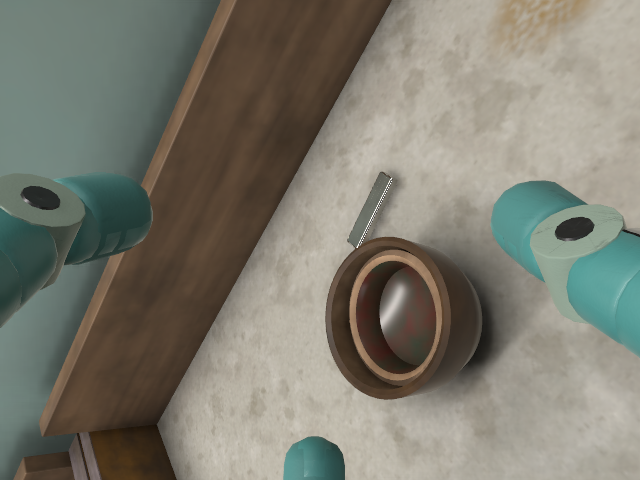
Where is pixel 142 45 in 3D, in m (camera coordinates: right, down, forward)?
(-0.100, -0.110, 0.298)

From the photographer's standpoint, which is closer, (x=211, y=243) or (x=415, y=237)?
(x=415, y=237)

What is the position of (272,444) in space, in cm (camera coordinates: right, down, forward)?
(-3.0, 12.9, 33.5)

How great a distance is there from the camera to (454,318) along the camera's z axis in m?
0.208

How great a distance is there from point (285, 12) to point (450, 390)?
0.210 meters

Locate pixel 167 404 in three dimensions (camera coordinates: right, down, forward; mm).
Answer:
(-125, 134, 433)

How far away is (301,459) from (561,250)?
9.6 centimetres

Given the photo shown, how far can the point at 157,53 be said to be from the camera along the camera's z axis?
30.5 cm

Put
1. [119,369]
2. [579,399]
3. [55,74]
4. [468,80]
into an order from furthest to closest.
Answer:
[119,369] → [55,74] → [468,80] → [579,399]

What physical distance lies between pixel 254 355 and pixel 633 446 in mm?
231

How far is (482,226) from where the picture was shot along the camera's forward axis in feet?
0.813

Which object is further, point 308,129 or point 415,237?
point 308,129

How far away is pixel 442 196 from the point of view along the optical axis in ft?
0.874

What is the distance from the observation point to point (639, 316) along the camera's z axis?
3.04 inches

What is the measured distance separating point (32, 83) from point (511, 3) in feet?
0.812

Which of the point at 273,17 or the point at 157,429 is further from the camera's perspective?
the point at 157,429

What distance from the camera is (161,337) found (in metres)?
0.382

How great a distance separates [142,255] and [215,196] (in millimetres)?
58

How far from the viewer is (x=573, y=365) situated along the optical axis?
8.29 inches

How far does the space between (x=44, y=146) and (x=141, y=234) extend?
22.7 cm

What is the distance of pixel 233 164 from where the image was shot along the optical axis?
1.058ft

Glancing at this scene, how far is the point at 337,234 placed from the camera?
317mm

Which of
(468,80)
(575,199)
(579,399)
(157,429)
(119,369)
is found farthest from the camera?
(157,429)
